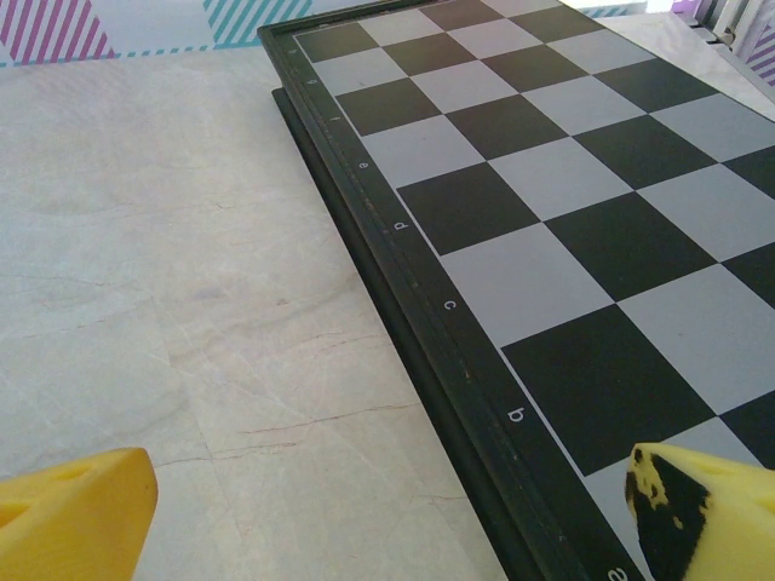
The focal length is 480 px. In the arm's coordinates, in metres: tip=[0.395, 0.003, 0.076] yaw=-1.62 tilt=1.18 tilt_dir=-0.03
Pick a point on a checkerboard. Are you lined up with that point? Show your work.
Checkerboard: at (569, 196)
Going straight down, the gripper lands at: (399, 554)
Error right in the picture ≈ 0.067 m
Error up in the picture ≈ 0.107 m
Picture right, in the arm's axes = (cos(yaw), sin(yaw)) = (cos(-1.62), sin(-1.62)) = (-0.049, -0.999)
Picture up, in the arm's axes = (-sin(yaw), cos(yaw)) = (0.999, -0.049)
Move = error right · picture right + error up · picture up = 0.067 · (-0.049, -0.999) + 0.107 · (0.999, -0.049) = (0.104, -0.072) m
New position = tip + move = (0.395, 0.003) + (0.104, -0.072) = (0.499, -0.069) m
Length of the move = √(0.104² + (-0.072)²) = 0.126 m
Lined up (within 0.02 m)? 0.126 ≥ 0.02, so no
